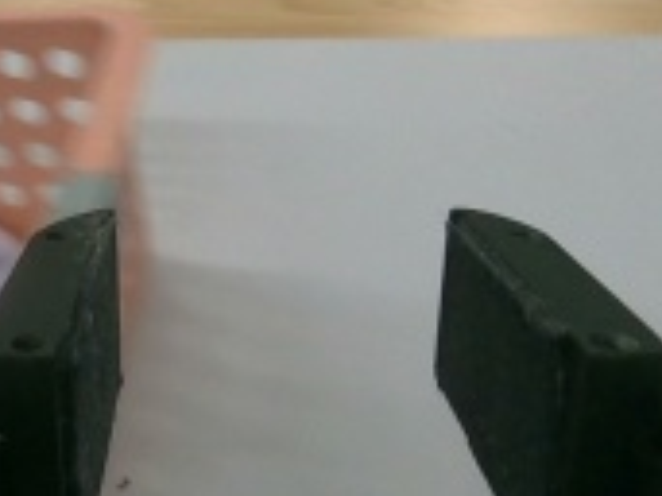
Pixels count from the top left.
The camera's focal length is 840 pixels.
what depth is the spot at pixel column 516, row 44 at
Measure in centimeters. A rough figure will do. Roughly 33 cm.
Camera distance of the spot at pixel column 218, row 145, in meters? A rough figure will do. Roughly 0.30 m from the viewpoint.
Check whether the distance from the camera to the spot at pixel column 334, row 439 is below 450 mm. Yes
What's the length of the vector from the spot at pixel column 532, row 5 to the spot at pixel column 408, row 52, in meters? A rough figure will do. The distance is about 0.09 m.
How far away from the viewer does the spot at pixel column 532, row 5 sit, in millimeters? Approximately 387 mm.
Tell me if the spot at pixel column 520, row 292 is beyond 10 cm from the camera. No
